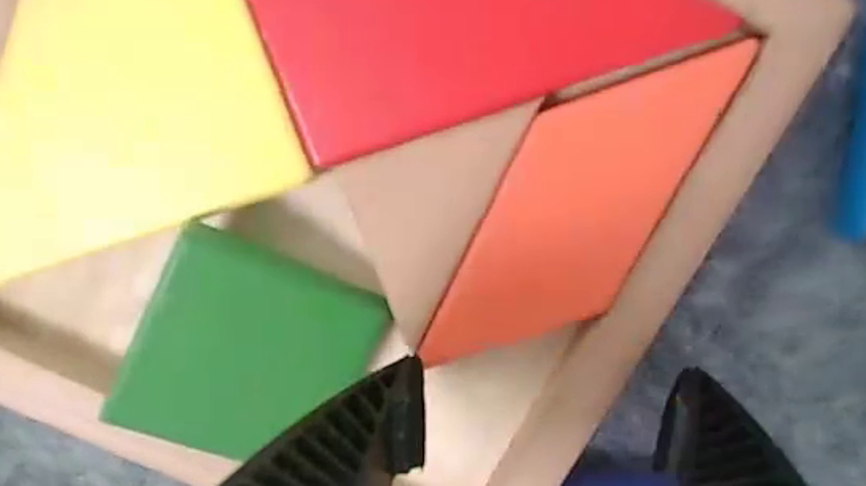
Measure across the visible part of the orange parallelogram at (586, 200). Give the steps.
Physical size ≈ 2.6 cm
Endpoints: (514, 158), (647, 236)
Apparent size = √((647 - 514)² + (236 - 158)²) = 154 px
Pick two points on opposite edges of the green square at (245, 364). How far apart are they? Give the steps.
Physical size ≈ 3.8 cm
Endpoints: (208, 451), (292, 258)
Apparent size = √((292 - 208)² + (451 - 258)²) = 210 px
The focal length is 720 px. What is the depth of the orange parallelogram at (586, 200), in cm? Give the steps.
Distance from the camera = focal length × physical size / apparent size = 720 × 2.6 / 154 = 12.2 cm
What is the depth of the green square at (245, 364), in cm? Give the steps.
Distance from the camera = focal length × physical size / apparent size = 720 × 3.8 / 210 = 13.0 cm
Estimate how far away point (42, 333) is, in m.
0.13
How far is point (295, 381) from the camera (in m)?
0.12
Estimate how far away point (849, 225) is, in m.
0.12
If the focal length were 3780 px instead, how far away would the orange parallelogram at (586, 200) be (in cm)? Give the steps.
Distance from the camera = focal length × physical size / apparent size = 3780 × 2.6 / 154 = 63.8 cm
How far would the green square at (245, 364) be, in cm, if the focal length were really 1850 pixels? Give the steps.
Distance from the camera = focal length × physical size / apparent size = 1850 × 3.8 / 210 = 33.5 cm
